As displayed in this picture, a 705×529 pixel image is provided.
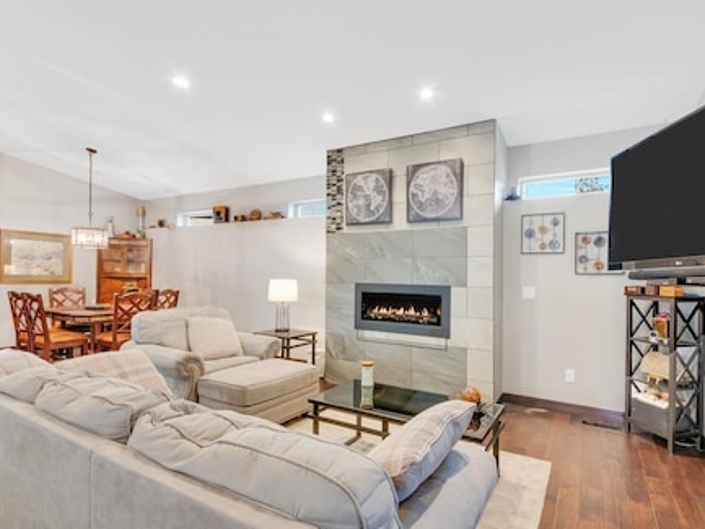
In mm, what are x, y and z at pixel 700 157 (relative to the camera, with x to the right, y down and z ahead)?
(1872, -578, 1990)

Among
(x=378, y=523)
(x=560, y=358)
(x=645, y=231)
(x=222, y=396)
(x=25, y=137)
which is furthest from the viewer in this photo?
(x=25, y=137)

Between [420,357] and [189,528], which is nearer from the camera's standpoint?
[189,528]

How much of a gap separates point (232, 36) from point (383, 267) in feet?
8.29

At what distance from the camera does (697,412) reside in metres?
2.85

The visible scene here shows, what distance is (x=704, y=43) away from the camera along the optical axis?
2.38 metres

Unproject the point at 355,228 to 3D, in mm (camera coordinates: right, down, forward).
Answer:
(65, -425, 4664)

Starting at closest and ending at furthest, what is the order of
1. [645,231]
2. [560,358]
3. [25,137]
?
[645,231], [560,358], [25,137]

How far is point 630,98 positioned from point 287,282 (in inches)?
151

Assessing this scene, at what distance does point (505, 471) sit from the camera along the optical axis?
2.65 metres

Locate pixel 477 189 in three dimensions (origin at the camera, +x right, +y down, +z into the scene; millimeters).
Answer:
(1213, -723, 3751)

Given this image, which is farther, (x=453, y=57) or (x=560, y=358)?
(x=560, y=358)

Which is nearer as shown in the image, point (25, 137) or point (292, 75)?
point (292, 75)

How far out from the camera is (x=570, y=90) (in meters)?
3.02

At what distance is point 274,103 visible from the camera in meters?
3.96

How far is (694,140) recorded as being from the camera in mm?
2036

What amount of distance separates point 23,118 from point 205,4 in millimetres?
3826

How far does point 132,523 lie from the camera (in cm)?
108

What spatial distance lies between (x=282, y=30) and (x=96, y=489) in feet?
9.44

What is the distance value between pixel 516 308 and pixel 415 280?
1050mm

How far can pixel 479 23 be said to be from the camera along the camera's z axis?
8.32 feet

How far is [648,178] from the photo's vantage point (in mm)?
2454

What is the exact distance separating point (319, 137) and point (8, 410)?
145 inches
